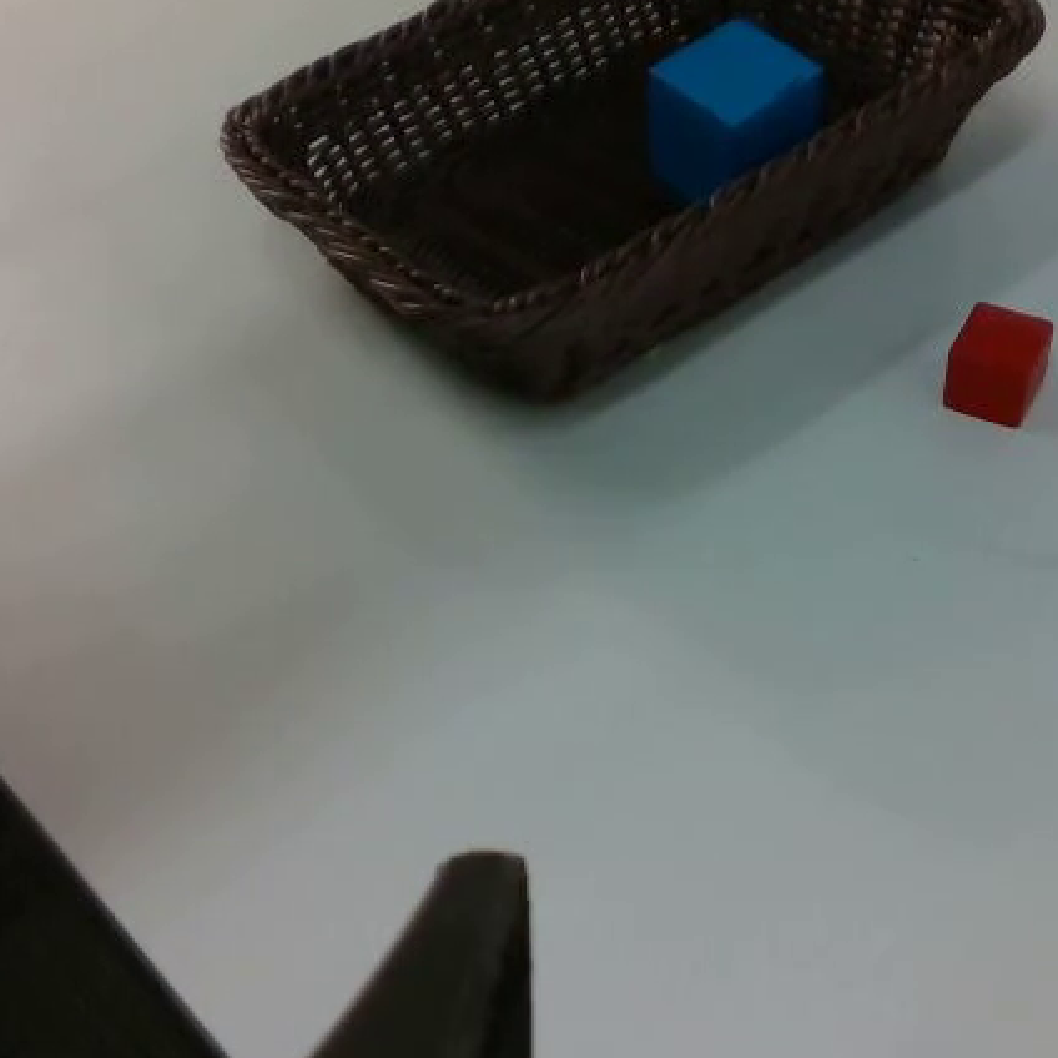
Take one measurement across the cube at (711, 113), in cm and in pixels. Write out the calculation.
Physical span: about 7.1 cm
Opposite edges: (650, 149), (807, 57)
Span in pixels = sqrt((807 - 650)^2 + (149 - 57)^2) = 182 px
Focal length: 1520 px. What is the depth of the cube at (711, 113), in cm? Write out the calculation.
Distance = focal length * physical span / span in pixels = 1520 * 7.1 / 182 = 59.3 cm
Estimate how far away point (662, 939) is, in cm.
42.2
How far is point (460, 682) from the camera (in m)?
0.486
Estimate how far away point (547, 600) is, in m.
0.507
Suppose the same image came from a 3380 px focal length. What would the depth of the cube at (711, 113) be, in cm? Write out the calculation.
Distance = focal length * physical span / span in pixels = 3380 * 7.1 / 182 = 131.9 cm
